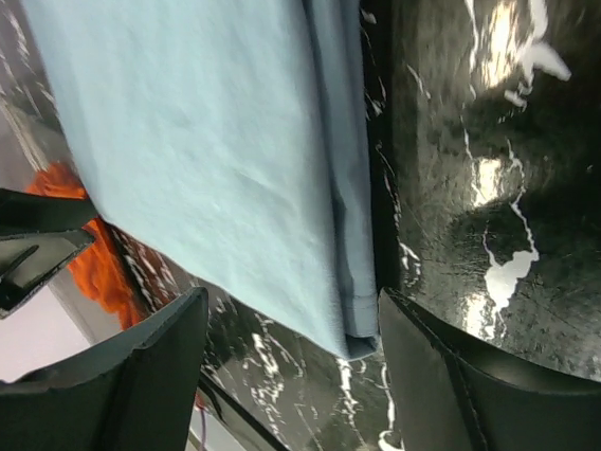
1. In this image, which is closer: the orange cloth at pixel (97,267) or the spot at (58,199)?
the spot at (58,199)
